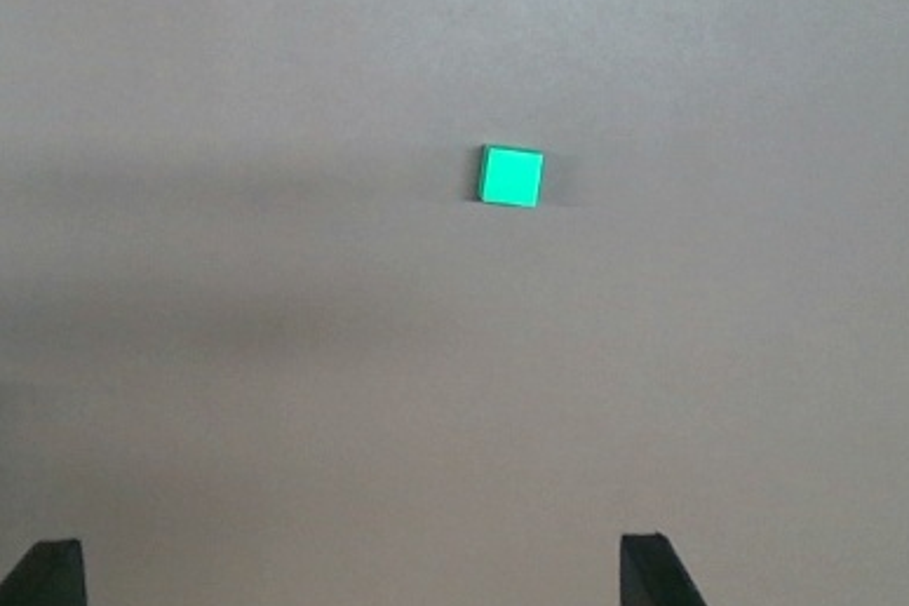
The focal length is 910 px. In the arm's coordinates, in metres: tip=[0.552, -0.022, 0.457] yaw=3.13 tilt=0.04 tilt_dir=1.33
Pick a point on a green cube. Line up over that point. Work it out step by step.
Green cube: pixel (513, 172)
Spot straight below the gripper: (398, 201)
Gap right in the picture ≈ 0.075 m
Gap up in the picture ≈ 0.023 m
Picture right, in the arm's axes = (cos(yaw), sin(yaw)) = (cos(3.13), sin(3.13)) = (-1.000, 0.012)
Picture up, in the arm's axes = (-sin(yaw), cos(yaw)) = (-0.012, -1.000)
Move = gap right × picture right + gap up × picture up = 0.075 × (-1.000, 0.012) + 0.023 × (-0.012, -1.000) = (-0.075, -0.022) m
Goal = tip + move = (0.552, -0.022) + (-0.075, -0.022) = (0.477, -0.044) m
Distance to move = √((-0.075)² + (-0.022)²) = 0.078 m
Lined up already (within 0.02 m)? 0.078 ≥ 0.02, so no
